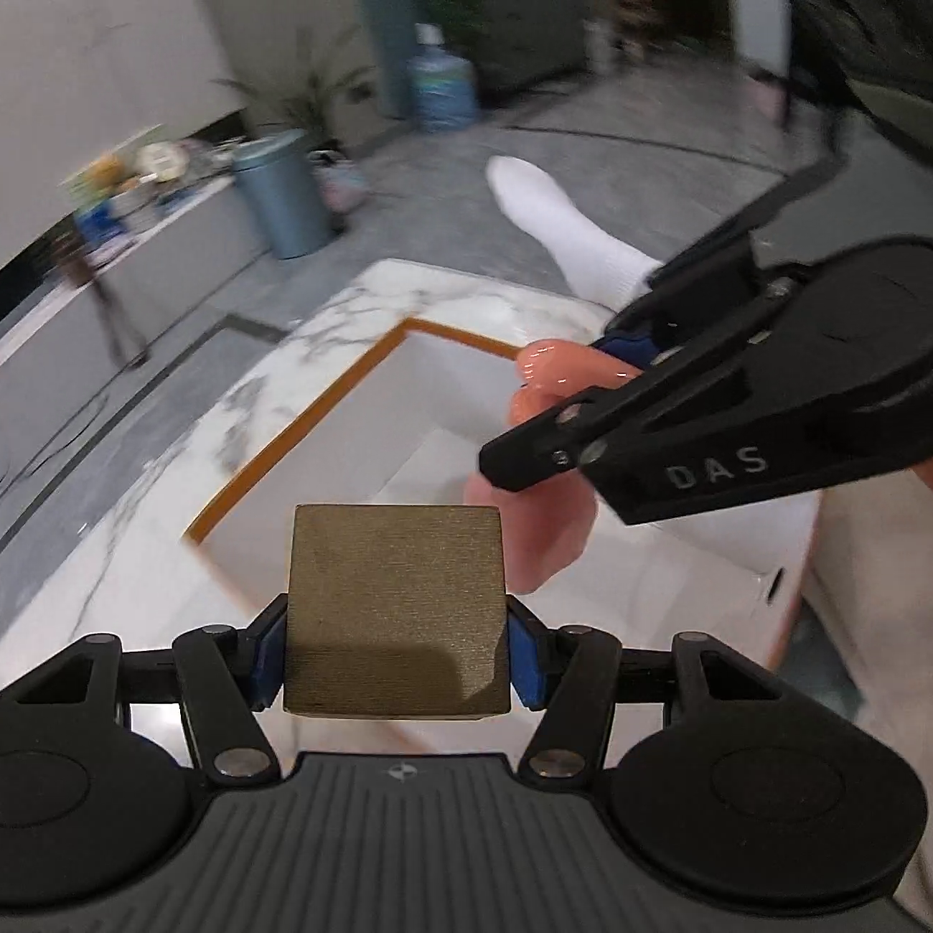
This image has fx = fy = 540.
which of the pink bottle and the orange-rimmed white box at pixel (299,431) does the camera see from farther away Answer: The orange-rimmed white box is further.
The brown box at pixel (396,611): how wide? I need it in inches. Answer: About 2.1 inches.
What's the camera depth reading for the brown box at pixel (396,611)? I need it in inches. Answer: That's 5.0 inches.
